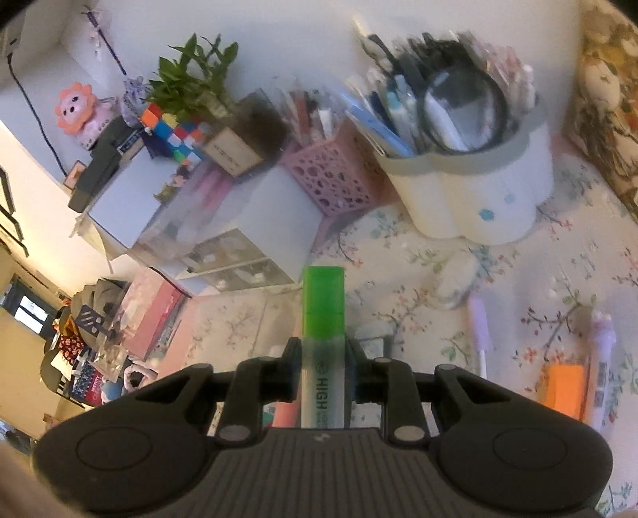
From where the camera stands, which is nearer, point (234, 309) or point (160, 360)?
point (234, 309)

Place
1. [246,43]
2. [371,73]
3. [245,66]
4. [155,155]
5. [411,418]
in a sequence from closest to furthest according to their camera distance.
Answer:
[411,418] → [371,73] → [246,43] → [245,66] → [155,155]

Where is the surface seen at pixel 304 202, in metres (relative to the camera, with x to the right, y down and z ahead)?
(-0.021, -0.086, 0.337)

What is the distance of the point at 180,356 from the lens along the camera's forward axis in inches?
14.78

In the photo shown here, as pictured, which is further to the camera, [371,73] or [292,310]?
[292,310]

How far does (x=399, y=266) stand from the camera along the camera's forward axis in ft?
0.834

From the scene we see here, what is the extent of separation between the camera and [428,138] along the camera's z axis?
0.167 metres

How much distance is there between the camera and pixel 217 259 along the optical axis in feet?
1.043

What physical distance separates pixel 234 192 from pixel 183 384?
284mm

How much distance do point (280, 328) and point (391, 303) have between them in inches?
4.51

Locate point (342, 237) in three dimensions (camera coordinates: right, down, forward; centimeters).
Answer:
(2.0, -3.9, 29.1)

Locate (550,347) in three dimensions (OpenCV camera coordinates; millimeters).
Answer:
(143, 44, 141)

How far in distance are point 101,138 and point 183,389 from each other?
0.371 metres

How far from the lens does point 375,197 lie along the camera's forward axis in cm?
31.7

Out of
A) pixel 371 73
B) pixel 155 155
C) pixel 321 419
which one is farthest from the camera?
pixel 155 155

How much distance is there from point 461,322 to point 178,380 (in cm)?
18.2

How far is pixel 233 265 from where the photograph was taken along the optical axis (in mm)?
320

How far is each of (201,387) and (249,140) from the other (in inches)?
10.54

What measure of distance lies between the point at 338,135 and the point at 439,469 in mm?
279

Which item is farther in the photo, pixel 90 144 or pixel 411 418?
pixel 90 144

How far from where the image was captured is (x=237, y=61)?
0.258m

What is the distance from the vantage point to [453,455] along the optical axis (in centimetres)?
4.7

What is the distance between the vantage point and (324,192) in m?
0.327
